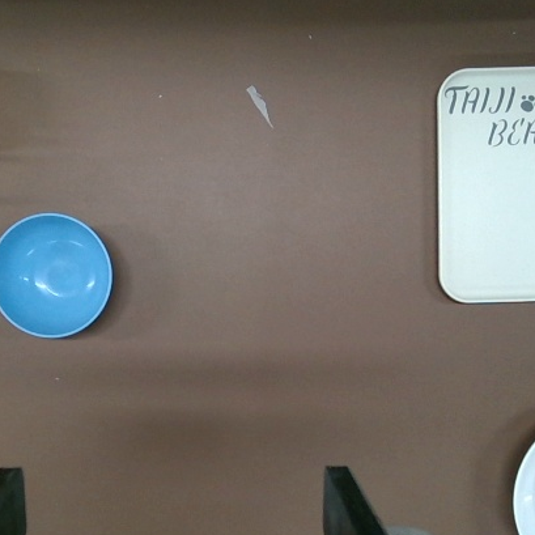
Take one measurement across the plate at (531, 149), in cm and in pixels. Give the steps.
Physical span: about 26.5 cm
Opposite edges: (529, 67), (531, 300)
Apparent span = sqrt((531 - 529)^2 + (300 - 67)^2) = 233 px
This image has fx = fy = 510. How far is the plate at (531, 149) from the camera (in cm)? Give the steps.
Depth = focal length * physical span / apparent span = 510 * 26.5 / 233 = 58.0 cm
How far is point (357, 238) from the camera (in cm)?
58.3
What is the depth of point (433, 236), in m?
0.581
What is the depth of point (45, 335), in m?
0.558
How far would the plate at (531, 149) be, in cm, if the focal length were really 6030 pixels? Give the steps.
Depth = focal length * physical span / apparent span = 6030 * 26.5 / 233 = 685.8 cm
